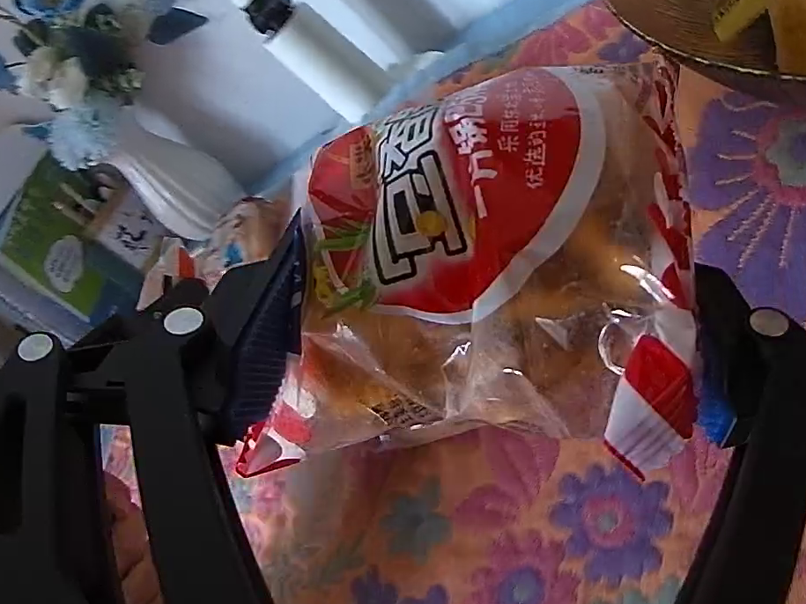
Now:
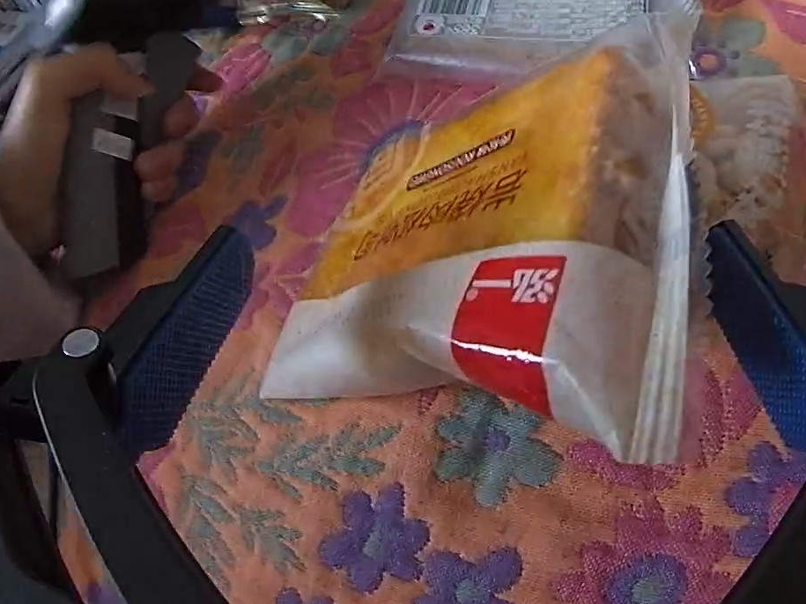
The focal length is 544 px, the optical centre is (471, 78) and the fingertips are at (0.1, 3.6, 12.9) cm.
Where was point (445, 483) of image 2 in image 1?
[396, 556]
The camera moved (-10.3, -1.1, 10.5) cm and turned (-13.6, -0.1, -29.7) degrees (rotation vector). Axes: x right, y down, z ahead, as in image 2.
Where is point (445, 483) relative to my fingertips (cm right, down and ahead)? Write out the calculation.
Same point in image 1: (396, 556)
Lens distortion: too large to triangulate
Depth ~ 11.0 cm
Right of the camera ~ -0.7 cm
Down from the camera ~ 10.3 cm
From the fingertips = (right, down, depth) - fingertips = (-0.7, 10.3, 11.0) - (0.1, 3.6, 12.9) = (-0.8, 6.7, -1.9) cm
Between the fingers? no
